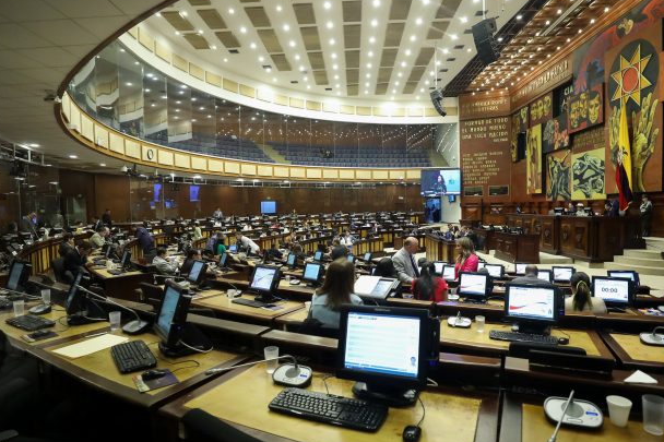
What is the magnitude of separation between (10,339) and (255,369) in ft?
6.77

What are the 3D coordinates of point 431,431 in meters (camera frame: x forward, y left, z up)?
(1.72, -0.43, -0.91)

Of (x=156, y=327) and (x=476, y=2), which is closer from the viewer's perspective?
(x=156, y=327)

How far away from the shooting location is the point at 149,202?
59.3ft

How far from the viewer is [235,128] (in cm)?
2439

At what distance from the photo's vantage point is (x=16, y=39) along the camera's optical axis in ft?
13.9

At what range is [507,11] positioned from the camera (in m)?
12.0

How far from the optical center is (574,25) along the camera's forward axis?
41.9 feet

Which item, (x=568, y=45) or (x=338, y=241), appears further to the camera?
(x=568, y=45)

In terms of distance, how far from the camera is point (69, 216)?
603 inches

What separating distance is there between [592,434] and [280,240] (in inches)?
559

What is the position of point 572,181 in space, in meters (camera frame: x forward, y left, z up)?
(13.95, -8.35, 1.37)

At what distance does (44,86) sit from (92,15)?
2.51m

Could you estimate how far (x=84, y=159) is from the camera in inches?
492

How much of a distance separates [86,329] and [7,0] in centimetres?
307

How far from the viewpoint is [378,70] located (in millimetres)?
18095

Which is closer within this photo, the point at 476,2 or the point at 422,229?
the point at 476,2

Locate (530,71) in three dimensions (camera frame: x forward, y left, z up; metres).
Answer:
(16.94, -8.38, 6.34)

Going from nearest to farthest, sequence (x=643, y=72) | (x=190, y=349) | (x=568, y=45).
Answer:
(x=190, y=349) → (x=643, y=72) → (x=568, y=45)

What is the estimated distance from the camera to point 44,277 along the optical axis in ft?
17.0

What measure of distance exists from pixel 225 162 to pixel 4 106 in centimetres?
1259

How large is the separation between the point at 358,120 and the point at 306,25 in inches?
419

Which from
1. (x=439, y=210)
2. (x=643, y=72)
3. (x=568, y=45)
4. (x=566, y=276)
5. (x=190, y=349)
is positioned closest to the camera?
(x=190, y=349)
